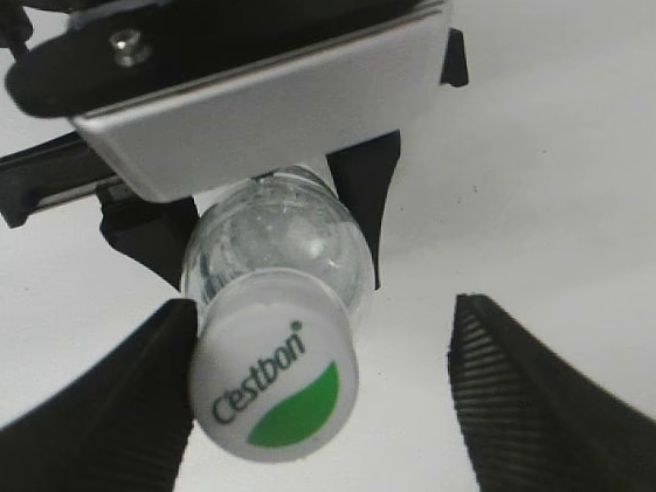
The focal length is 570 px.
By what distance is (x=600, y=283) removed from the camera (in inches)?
11.31

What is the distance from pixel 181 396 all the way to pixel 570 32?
24.5cm

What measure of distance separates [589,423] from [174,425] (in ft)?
0.225

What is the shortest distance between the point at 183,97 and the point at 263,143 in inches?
0.64

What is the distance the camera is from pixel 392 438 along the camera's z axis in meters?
0.298

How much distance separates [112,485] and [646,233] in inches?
11.00

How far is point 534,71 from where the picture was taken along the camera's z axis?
267mm

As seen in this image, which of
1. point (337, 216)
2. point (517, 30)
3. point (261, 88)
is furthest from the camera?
point (517, 30)

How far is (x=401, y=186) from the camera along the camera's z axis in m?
0.275

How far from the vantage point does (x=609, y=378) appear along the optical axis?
29.6 cm

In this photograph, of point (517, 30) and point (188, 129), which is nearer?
point (188, 129)

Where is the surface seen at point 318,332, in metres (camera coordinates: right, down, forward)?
(-0.002, 0.015, 0.097)

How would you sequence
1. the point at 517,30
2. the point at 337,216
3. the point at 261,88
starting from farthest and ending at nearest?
1. the point at 517,30
2. the point at 337,216
3. the point at 261,88

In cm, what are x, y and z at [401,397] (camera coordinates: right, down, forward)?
(3.7, 7.7, 29.5)

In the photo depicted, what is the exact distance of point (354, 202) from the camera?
190mm

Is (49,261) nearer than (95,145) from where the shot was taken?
No

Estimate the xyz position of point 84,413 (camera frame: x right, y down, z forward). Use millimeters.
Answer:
(-32, 22, 78)

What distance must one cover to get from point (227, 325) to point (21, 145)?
0.709 feet

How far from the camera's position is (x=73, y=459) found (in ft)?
0.223

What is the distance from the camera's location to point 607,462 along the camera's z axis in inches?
2.63

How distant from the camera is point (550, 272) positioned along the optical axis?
28.5cm

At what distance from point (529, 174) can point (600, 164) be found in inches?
1.37
